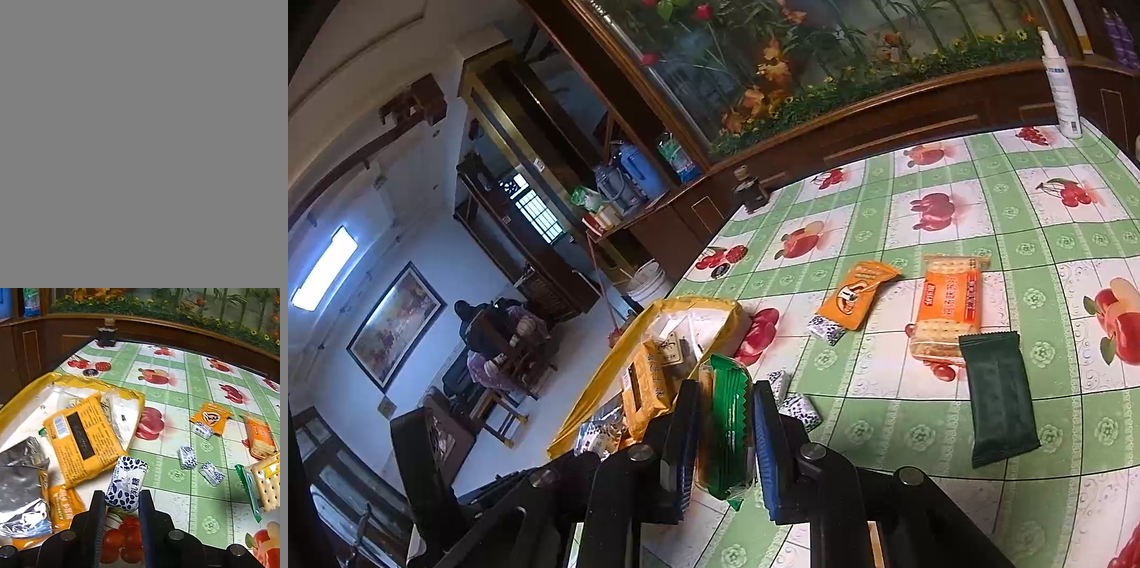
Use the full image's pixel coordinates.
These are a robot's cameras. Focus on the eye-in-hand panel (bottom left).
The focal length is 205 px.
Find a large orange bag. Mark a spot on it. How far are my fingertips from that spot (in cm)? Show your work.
Where the fingertips would meet: pixel (120, 496), depth ≈ 13.1 cm
Large orange bag: pixel (83, 441), depth ≈ 22.1 cm
Ahead = object depth - fingertip depth = 22.1 - 13.1 = 9.0 cm
Right of the fingertips ≈ -4.1 cm
Down from the fingertips ≈ -3.7 cm
Straight-line distance = sqrt(ahead^2 + right^2 + down^2) = sqrt(9.0^2 + (-4.1)^2 + (-3.7)^2) = 10.6 cm
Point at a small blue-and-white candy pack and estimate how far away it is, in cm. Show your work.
Pixel: (128, 483)
Edges: (119, 508), (131, 457)
Size in the image = sqrt((131 - 119)^2 + (508 - 457)^2) = 52 px
True size ≈ 3.4 cm
Depth = focal length * true size / size in the image = 205 * 3.4 / 52 = 13.4 cm
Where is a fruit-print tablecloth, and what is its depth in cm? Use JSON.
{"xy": [197, 524], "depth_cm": 21.4}
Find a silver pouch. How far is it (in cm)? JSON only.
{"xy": [15, 484], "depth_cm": 18.4}
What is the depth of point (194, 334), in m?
1.115
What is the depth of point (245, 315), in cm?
100.2
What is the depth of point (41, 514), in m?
0.173
